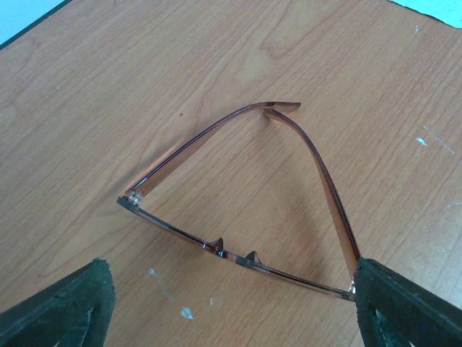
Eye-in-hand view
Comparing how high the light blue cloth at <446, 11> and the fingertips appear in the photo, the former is higher.
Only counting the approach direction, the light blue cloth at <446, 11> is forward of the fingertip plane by 0.227 m.
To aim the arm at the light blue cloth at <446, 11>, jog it 0.196 m right and 0.099 m up.
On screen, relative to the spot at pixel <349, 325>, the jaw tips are higher.
